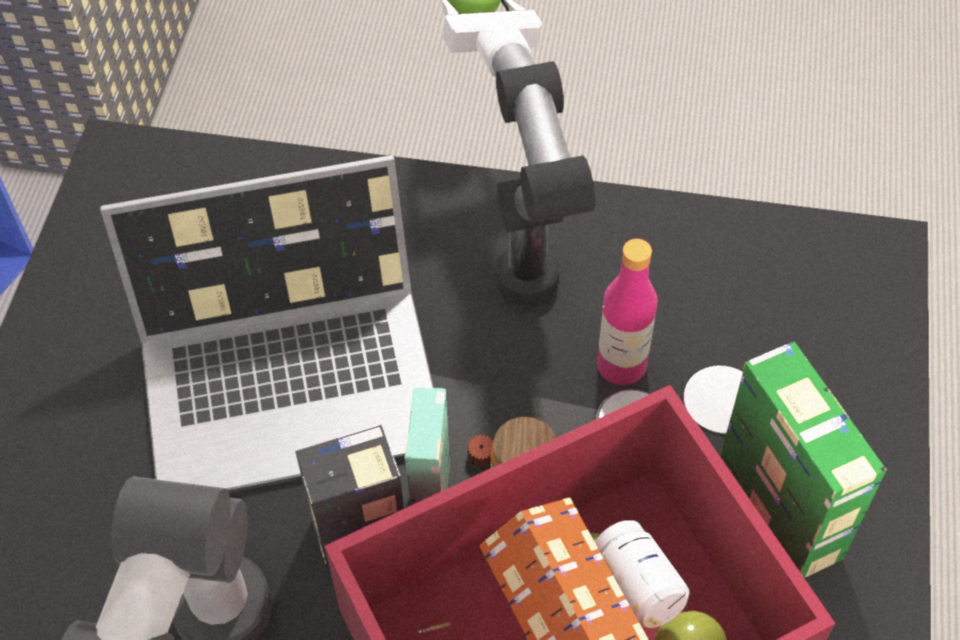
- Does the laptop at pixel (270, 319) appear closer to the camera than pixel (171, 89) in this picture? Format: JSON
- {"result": true}
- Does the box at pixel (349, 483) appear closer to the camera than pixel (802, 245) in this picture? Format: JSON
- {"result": true}
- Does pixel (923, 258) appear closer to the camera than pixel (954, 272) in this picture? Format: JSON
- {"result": true}
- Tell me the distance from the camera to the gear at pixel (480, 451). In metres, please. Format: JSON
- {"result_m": 1.64}
